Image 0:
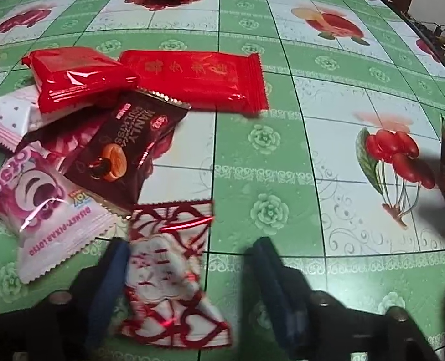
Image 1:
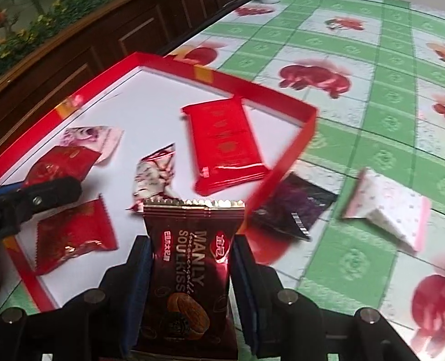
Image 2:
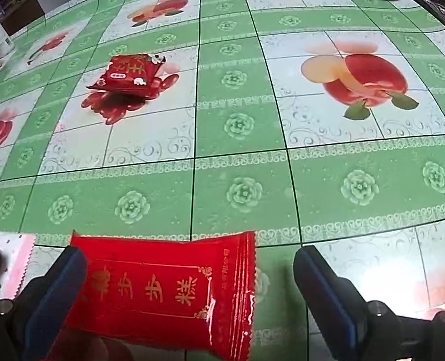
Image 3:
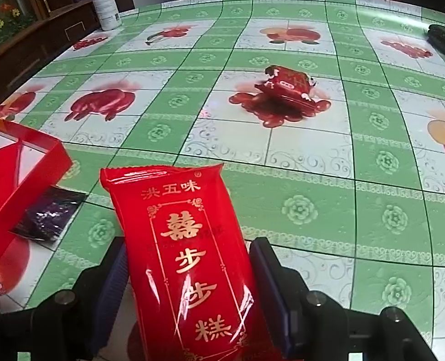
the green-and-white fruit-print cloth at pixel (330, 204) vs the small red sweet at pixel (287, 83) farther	the small red sweet
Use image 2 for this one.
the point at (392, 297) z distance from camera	11 centimetres
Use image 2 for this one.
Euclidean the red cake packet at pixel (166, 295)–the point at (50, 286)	6 centimetres
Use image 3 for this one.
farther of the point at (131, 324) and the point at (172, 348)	the point at (131, 324)
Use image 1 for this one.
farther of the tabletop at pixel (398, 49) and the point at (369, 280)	the tabletop at pixel (398, 49)
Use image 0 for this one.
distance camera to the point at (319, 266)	13 centimetres
